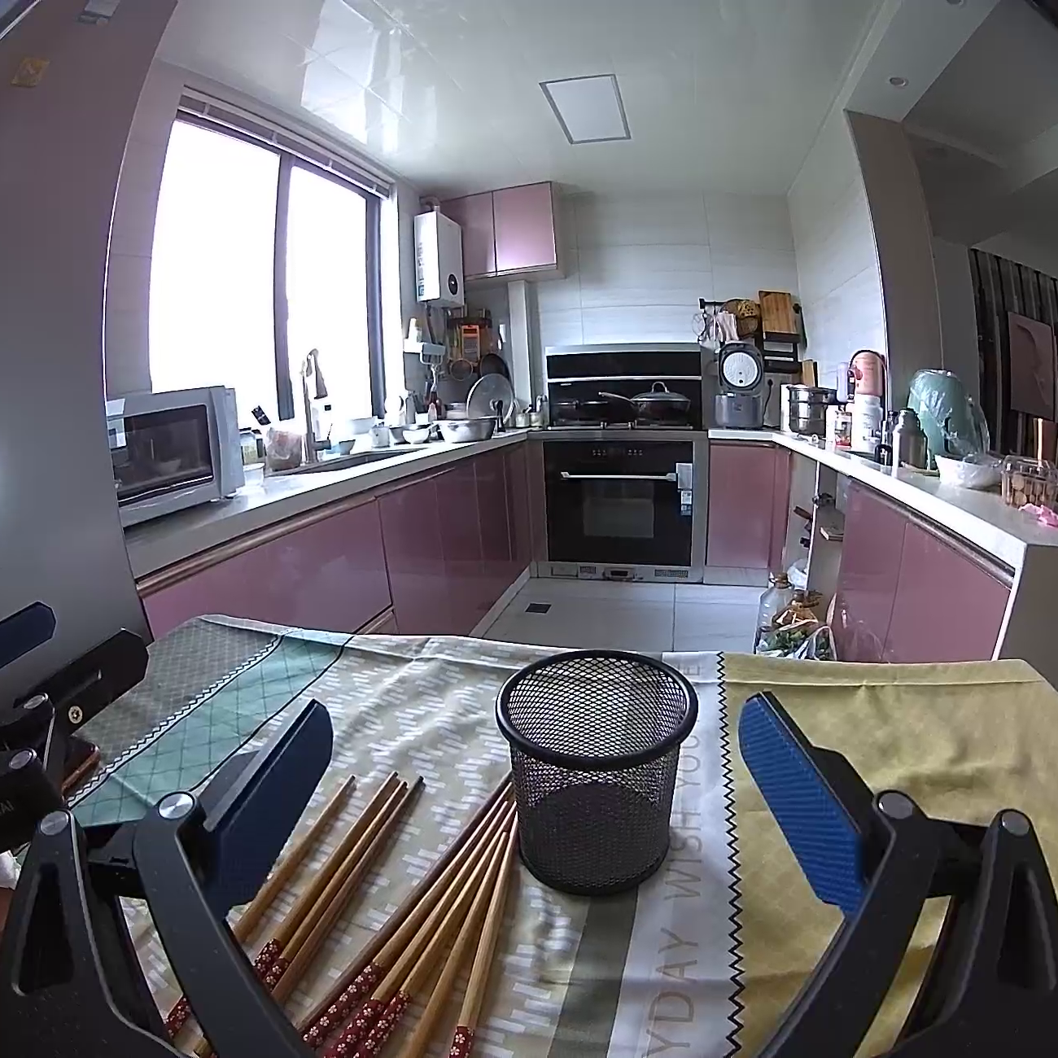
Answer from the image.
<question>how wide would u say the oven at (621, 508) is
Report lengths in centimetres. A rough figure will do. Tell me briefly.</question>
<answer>About 80 centimetres across.</answer>
